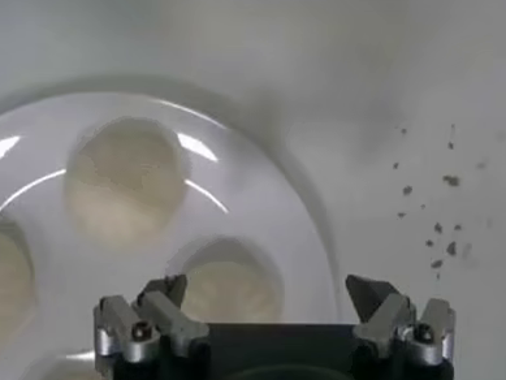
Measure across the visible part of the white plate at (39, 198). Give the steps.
Physical size ≈ 17.6 cm
Edges: (13, 111), (84, 350)
Size in pixels = √((84 − 13)² + (350 − 111)²) = 249 px
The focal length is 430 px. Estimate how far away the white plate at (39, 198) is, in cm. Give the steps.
Distance from the camera = focal length × physical size / size in pixels = 430 × 17.6 / 249 = 30.4 cm
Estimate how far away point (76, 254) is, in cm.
30.8
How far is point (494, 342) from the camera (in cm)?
35.1
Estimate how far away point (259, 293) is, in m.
0.320
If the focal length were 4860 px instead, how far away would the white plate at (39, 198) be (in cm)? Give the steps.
Distance from the camera = focal length × physical size / size in pixels = 4860 × 17.6 / 249 = 343.5 cm
